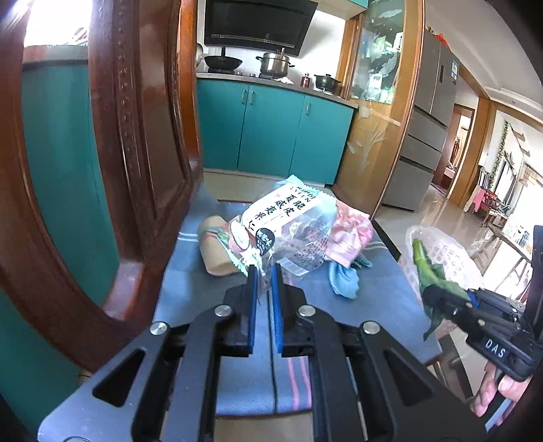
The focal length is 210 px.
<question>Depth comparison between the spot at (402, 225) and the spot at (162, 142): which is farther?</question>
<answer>The spot at (402, 225).</answer>
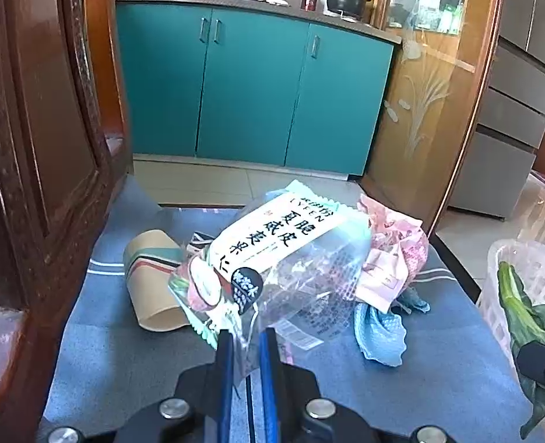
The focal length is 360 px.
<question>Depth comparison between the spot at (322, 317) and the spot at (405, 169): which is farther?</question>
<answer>The spot at (405, 169).</answer>
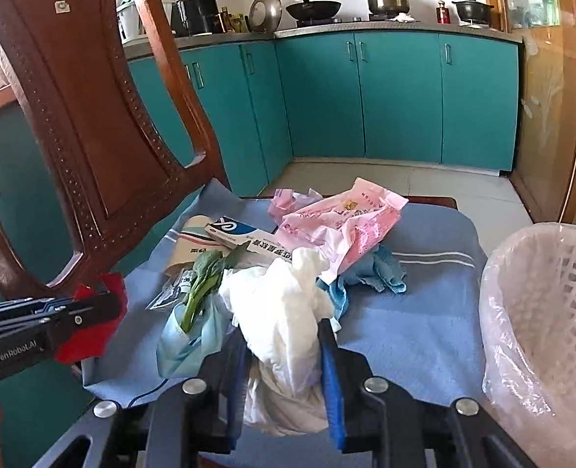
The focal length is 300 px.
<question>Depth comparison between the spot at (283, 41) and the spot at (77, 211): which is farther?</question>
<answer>The spot at (283, 41).</answer>
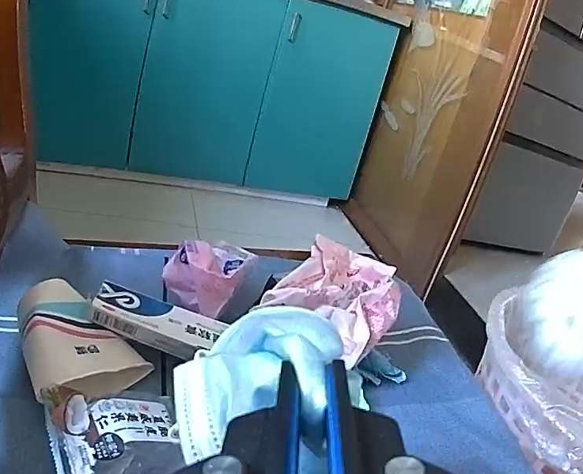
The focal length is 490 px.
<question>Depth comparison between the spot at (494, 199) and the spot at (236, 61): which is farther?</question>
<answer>The spot at (494, 199).</answer>
